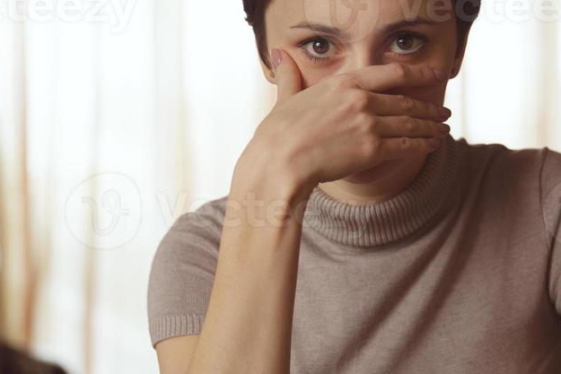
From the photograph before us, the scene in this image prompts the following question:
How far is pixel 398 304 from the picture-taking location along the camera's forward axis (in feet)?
4.21

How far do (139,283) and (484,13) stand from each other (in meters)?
1.49

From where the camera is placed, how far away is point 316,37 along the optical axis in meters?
1.20

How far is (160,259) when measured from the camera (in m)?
1.28

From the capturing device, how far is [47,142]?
390cm

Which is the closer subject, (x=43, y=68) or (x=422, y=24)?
(x=422, y=24)

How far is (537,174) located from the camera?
4.39ft

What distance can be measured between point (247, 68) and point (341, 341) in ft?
9.21

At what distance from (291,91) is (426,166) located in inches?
7.8

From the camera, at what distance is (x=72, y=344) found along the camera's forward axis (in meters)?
3.95

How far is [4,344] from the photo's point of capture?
3681 mm

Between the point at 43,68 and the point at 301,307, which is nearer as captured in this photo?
the point at 301,307

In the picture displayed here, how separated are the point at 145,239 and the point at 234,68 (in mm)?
644

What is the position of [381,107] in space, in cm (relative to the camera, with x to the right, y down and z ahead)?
(10, -8, 112)

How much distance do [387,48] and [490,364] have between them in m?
0.36

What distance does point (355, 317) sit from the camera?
1.27 m

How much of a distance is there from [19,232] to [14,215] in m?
0.06

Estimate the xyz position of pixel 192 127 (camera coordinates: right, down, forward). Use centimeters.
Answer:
(-29, -20, 400)

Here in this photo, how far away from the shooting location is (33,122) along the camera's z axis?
3.93 m

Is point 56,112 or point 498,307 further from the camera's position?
point 56,112

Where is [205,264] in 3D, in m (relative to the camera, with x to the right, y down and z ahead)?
(-0.08, 0.08, 1.28)
